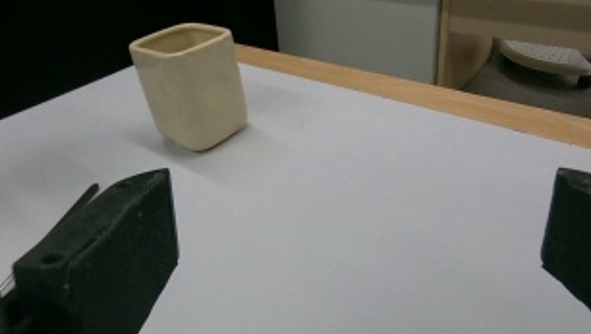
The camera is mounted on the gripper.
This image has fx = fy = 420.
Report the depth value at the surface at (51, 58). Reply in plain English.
The surface at (51, 58) has a depth from the camera of 100.3 centimeters.
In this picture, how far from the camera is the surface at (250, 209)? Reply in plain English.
The surface at (250, 209) is at a depth of 35.6 centimeters.
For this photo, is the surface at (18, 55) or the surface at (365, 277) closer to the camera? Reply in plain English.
Between the surface at (18, 55) and the surface at (365, 277), the lens is nearest to the surface at (365, 277).
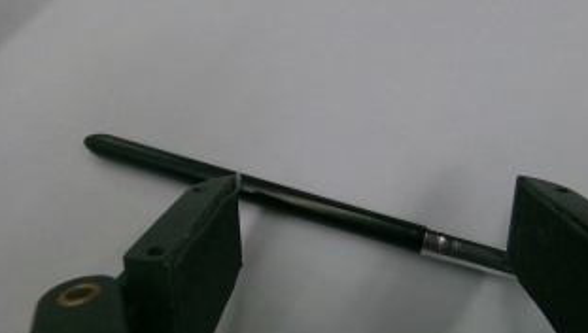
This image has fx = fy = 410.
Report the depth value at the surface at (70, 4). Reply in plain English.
The surface at (70, 4) has a depth from the camera of 15.5 centimeters.
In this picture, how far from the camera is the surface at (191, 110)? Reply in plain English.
The surface at (191, 110) is at a depth of 13.4 centimeters.
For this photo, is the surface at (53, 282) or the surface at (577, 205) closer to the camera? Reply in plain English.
Between the surface at (53, 282) and the surface at (577, 205), the lens is nearest to the surface at (577, 205).
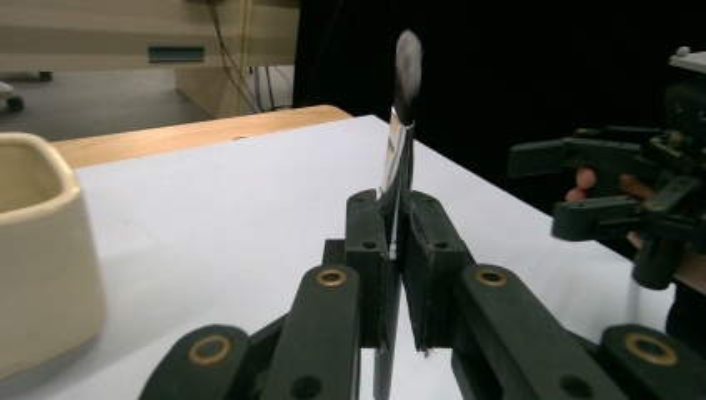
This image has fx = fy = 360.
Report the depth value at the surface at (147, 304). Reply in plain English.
The surface at (147, 304) has a depth from the camera of 25.4 centimeters.
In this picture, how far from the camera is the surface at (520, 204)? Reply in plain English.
The surface at (520, 204) is at a depth of 51.2 centimeters.
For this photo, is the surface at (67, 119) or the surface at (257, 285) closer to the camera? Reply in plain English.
Between the surface at (67, 119) and the surface at (257, 285), the lens is nearest to the surface at (257, 285).
